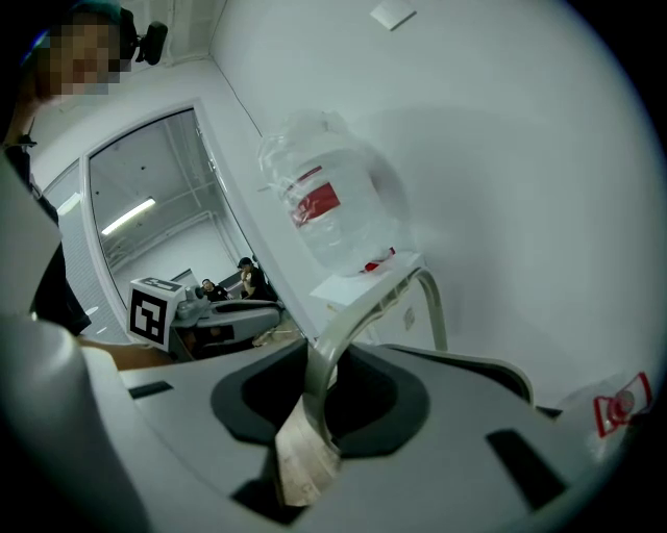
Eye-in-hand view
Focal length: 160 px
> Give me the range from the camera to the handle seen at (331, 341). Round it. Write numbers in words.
Four inches
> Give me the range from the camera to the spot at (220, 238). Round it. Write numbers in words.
One hundred forty-three inches
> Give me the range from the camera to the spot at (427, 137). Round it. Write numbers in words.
Ten inches
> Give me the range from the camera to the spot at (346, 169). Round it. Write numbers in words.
Twelve inches
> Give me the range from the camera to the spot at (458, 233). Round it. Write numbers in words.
Thirteen inches
